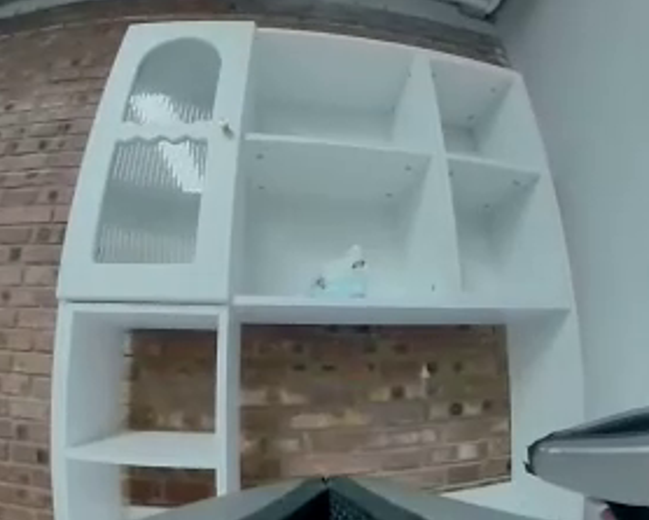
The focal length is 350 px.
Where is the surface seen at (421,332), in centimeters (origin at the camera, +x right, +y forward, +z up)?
(25.9, 90.3, -19.1)

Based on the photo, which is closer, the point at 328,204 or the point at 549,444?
the point at 549,444

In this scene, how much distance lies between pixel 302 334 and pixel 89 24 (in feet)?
4.515

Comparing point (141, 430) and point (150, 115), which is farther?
point (141, 430)

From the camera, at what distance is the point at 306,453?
767 millimetres

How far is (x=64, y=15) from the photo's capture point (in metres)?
1.080

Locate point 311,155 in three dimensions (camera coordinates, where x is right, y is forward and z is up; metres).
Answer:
(-0.026, 0.699, 0.211)

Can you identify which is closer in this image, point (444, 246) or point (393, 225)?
point (444, 246)

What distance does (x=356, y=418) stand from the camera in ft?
2.659

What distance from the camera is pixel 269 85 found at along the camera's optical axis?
0.887 metres

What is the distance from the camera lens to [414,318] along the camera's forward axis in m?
0.710

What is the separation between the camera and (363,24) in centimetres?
123.9

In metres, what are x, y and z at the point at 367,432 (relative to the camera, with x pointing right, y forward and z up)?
(0.107, 0.804, -0.428)

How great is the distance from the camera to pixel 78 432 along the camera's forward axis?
1.566 feet

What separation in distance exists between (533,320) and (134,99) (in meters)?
0.997

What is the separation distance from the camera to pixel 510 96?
85.0 centimetres

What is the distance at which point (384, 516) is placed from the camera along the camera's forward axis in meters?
0.072

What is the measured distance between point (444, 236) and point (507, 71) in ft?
1.827

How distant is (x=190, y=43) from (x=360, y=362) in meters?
0.846

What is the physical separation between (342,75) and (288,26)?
0.518 metres

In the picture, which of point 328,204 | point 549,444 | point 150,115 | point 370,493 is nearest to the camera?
point 370,493

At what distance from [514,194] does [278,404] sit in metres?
0.784

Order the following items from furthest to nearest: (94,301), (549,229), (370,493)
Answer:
(549,229)
(94,301)
(370,493)
